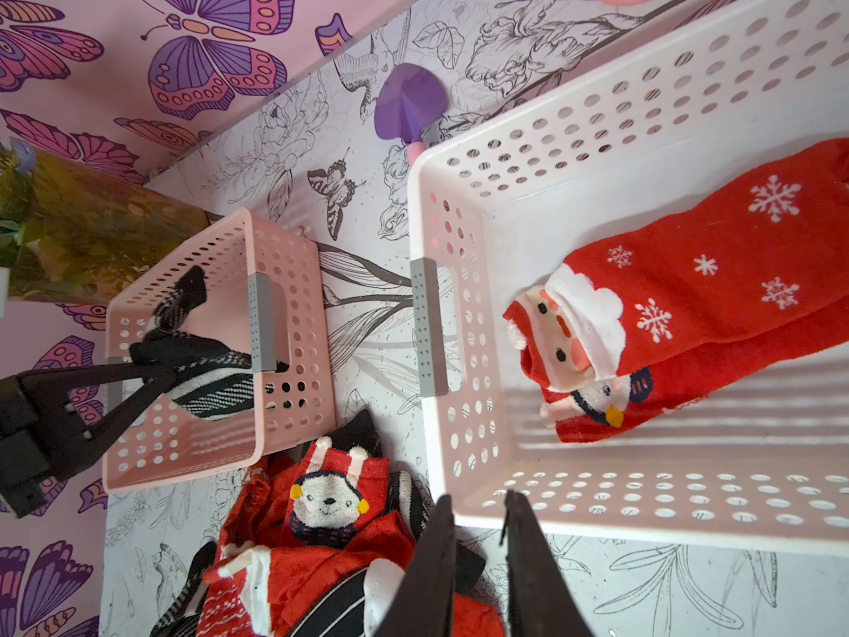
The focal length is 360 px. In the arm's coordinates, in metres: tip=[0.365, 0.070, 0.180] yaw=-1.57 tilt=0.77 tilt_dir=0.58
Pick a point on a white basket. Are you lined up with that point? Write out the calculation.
White basket: pixel (840, 456)
Where the gripper would land if lowered straight down: (591, 434)
Offset right in the image: about 0.121 m
Offset up in the image: about -0.004 m
Image right, in the arm's axes = (cos(yaw), sin(yaw)) = (cos(-1.57), sin(-1.57)) = (0.001, -1.000)
Image up, in the arm's axes = (-sin(yaw), cos(yaw)) = (1.000, 0.001)
Move = offset right * image right + offset up * image up = 0.121 * (0.001, -1.000) + (-0.004) * (1.000, 0.001) = (-0.004, -0.121) m
Goal = tip + move = (0.365, 0.070) + (-0.004, -0.121) = (0.361, -0.051) m
Length of the move = sqrt((-0.004)^2 + (-0.121)^2) = 0.121 m
Lined up (within 0.02 m)? 0.121 >= 0.02, so no
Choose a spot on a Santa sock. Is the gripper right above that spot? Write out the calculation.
Santa sock: pixel (847, 213)
Where the gripper would land if lowered straight down: (591, 434)
Offset right in the image: about 0.125 m
Offset up in the image: about 0.105 m
Image right, in the arm's axes = (cos(yaw), sin(yaw)) = (cos(-1.57), sin(-1.57)) = (0.001, -1.000)
Image up, in the arm's axes = (-sin(yaw), cos(yaw)) = (1.000, 0.001)
Move = offset right * image right + offset up * image up = 0.125 * (0.001, -1.000) + 0.105 * (1.000, 0.001) = (0.105, -0.125) m
Goal = tip + move = (0.365, 0.070) + (0.105, -0.125) = (0.470, -0.055) m
Length of the move = sqrt(0.105^2 + (-0.125)^2) = 0.163 m
Lined up (within 0.02 m)? 0.163 >= 0.02, so no
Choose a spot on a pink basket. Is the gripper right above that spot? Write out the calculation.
Pink basket: pixel (263, 312)
Where the gripper would land if lowered straight down: (591, 434)
Offset right in the image: about -0.251 m
Offset up in the image: about 0.080 m
Image right, in the arm's axes = (cos(yaw), sin(yaw)) = (cos(-1.57), sin(-1.57)) = (0.001, -1.000)
Image up, in the arm's axes = (-sin(yaw), cos(yaw)) = (1.000, 0.001)
Move = offset right * image right + offset up * image up = -0.251 * (0.001, -1.000) + 0.080 * (1.000, 0.001) = (0.080, 0.251) m
Goal = tip + move = (0.365, 0.070) + (0.080, 0.251) = (0.445, 0.321) m
Length of the move = sqrt(0.080^2 + 0.251^2) = 0.263 m
Lined up (within 0.02 m)? 0.263 >= 0.02, so no
